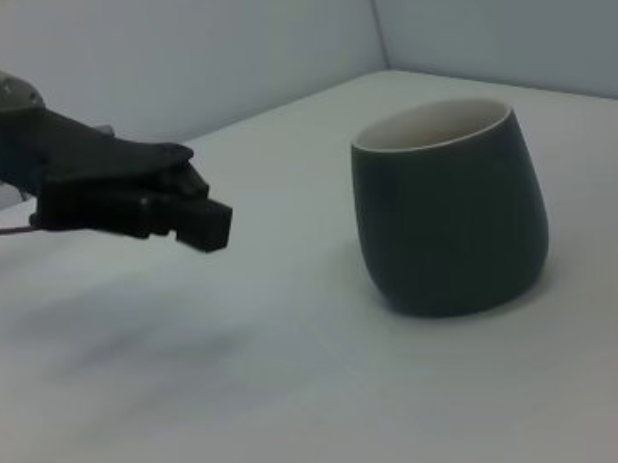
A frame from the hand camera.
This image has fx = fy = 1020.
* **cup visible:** Y
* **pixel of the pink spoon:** no pink spoon in this image
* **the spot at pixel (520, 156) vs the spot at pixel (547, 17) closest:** spot at pixel (520, 156)
